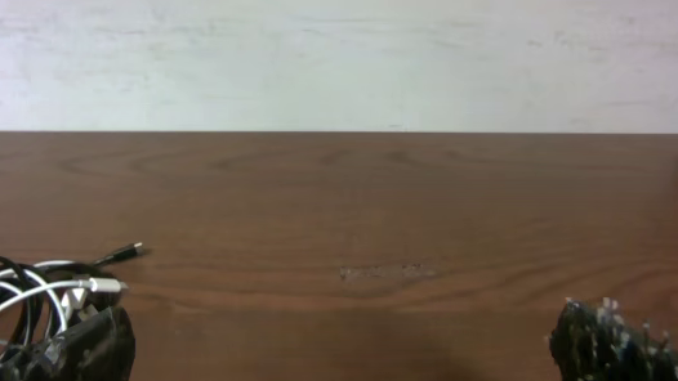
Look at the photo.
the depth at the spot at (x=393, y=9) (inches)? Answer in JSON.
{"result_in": 21.6}
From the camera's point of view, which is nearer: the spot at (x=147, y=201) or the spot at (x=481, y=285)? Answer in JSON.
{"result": "spot at (x=481, y=285)"}
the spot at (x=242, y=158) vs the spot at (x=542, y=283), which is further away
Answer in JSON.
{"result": "spot at (x=242, y=158)"}
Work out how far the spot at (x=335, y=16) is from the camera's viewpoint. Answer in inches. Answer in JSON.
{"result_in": 21.6}
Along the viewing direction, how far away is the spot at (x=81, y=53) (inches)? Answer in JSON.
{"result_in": 22.0}
